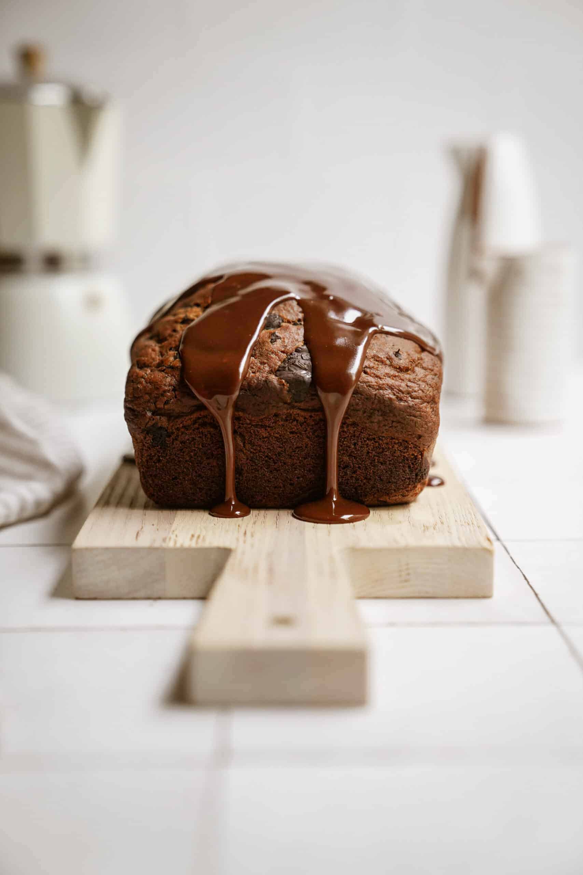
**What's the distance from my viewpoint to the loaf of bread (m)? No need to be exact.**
0.46 m

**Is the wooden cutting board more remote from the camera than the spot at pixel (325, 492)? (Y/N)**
N

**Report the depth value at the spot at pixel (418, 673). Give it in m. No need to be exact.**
0.39 m

